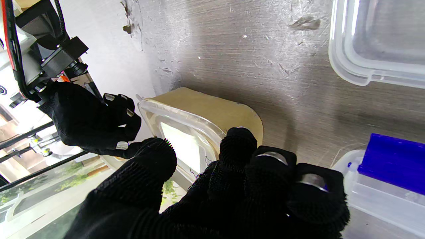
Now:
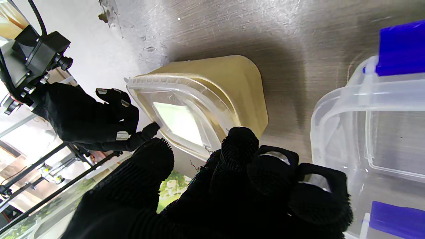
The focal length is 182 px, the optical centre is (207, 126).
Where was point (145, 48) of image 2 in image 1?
[161, 67]
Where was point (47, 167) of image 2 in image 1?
[37, 138]
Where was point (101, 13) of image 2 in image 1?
[126, 25]
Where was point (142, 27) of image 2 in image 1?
[163, 50]
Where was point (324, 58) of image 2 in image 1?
[320, 136]
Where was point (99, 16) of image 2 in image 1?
[124, 27]
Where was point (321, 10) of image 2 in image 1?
[325, 100]
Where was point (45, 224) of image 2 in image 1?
[27, 201]
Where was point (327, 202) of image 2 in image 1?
on the gripper
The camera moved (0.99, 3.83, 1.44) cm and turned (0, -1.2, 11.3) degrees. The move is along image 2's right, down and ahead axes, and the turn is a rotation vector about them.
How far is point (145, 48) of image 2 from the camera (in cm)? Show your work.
In image 1: (161, 67)
Lens distortion: small
With the camera's turn undone = (161, 67) rotated by (0, 1.2, -11.3) degrees = (154, 77)
Disparity in y = 77 - 48 = 29 px
Pixels from centre = 77 - 126 = -49 px
Depth = (focal length * move down - pixels from centre * move ahead) / disparity = (182 * 3.83 - (-49) * 1.44) / 29 = (697.06 - (-70.56)) / 29 = 767.62 / 29 = 26.5 cm
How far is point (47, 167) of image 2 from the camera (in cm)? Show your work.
In image 1: (37, 138)
Lens distortion: small
With the camera's turn undone = (37, 138) rotated by (0, 1.2, -11.3) degrees = (49, 170)
Disparity in y = 170 - 167 = 3 px, too small to triangulate
Depth: about 183.2 cm
